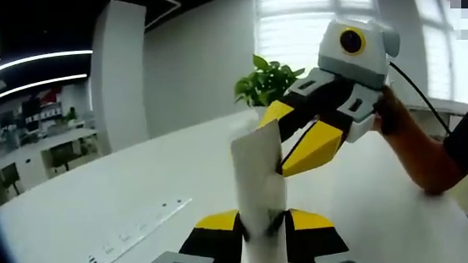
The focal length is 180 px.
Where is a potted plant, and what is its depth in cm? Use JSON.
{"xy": [264, 86], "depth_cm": 84.8}
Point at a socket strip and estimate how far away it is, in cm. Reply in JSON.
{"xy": [151, 217], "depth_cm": 26.9}
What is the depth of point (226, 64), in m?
2.52
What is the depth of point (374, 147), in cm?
57.8
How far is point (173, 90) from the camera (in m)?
2.93
